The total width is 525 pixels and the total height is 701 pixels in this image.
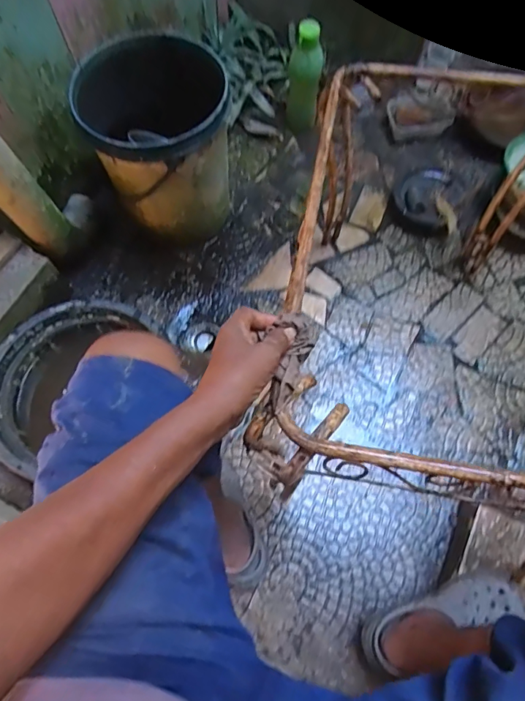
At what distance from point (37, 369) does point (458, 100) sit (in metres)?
1.231

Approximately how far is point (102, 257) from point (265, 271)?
409mm

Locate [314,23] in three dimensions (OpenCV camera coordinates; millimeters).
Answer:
(124, -772, 1042)

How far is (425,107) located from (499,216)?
1.376 ft

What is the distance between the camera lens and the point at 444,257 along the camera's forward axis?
109.4 centimetres

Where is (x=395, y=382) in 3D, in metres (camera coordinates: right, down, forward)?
(0.297, 0.071, 0.986)

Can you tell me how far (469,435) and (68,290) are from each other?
0.971 metres

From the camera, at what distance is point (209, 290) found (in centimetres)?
109.1

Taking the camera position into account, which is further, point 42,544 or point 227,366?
point 227,366

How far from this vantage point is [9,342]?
0.861 m

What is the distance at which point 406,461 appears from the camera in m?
0.420

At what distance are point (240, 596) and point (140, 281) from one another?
0.729 m

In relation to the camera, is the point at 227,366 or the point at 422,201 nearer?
the point at 227,366

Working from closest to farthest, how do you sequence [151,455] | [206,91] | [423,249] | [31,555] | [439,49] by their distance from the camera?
[31,555], [151,455], [206,91], [423,249], [439,49]

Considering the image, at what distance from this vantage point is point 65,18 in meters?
0.877

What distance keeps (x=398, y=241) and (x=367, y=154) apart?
0.921 ft

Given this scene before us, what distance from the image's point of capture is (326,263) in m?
1.109

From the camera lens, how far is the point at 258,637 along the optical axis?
0.783m

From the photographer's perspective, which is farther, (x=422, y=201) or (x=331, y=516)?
(x=422, y=201)

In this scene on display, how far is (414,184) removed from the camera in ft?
3.615

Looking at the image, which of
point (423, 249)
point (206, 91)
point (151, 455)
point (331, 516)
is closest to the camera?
point (151, 455)

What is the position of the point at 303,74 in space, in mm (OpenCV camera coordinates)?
(101, -685, 1094)

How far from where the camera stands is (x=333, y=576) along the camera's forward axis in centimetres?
83.7
